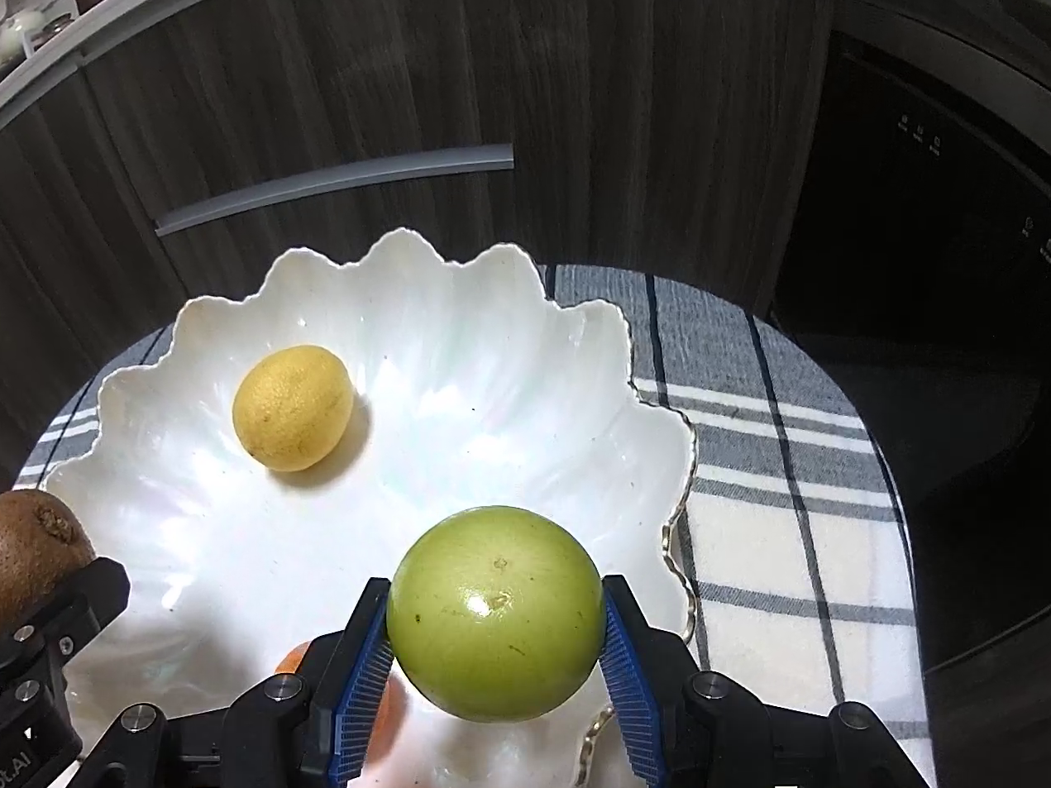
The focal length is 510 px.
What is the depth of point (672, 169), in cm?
58.4
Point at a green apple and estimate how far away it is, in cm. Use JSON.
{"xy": [494, 611], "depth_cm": 8.8}
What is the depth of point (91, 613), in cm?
10.7
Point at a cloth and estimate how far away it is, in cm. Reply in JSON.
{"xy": [792, 544], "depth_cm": 20.1}
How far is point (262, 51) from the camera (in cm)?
43.8
